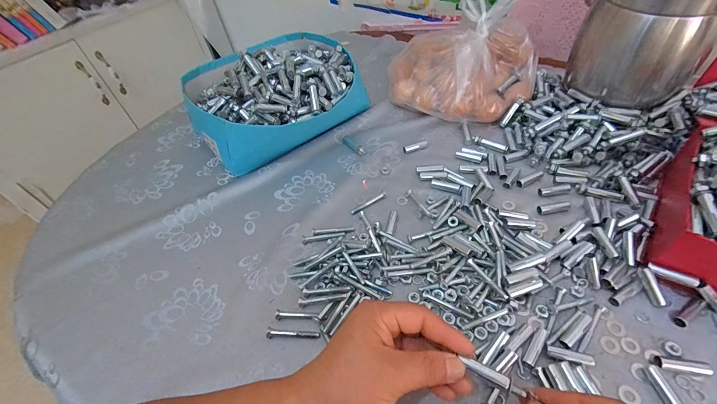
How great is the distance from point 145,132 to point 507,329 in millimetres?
685

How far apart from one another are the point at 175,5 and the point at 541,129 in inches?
49.69

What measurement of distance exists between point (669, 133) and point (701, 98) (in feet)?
0.24

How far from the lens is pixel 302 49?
0.63m

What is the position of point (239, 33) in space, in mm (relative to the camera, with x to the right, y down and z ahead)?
(-441, -624, 1199)

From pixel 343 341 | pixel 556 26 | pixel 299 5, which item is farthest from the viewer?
pixel 299 5

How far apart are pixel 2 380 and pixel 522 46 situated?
176.1cm

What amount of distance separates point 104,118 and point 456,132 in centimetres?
121.2

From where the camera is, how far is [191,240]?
17.31 inches

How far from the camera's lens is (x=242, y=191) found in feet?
1.62

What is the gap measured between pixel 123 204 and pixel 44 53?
2.487ft

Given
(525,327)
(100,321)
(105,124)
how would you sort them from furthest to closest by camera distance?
1. (105,124)
2. (100,321)
3. (525,327)

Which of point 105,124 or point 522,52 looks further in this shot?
point 105,124

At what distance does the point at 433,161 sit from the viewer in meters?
0.49

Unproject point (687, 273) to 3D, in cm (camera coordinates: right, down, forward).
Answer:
(33.1, 7.2, 32.5)

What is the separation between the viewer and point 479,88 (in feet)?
1.66

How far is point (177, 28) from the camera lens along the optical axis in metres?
1.20

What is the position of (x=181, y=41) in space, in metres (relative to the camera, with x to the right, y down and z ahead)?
(-0.683, -0.617, 1.247)

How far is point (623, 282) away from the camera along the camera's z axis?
34.5 cm

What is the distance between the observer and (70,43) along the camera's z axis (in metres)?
0.95

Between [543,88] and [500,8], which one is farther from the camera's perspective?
[543,88]

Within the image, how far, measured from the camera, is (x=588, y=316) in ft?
1.05

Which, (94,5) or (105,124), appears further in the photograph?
(105,124)
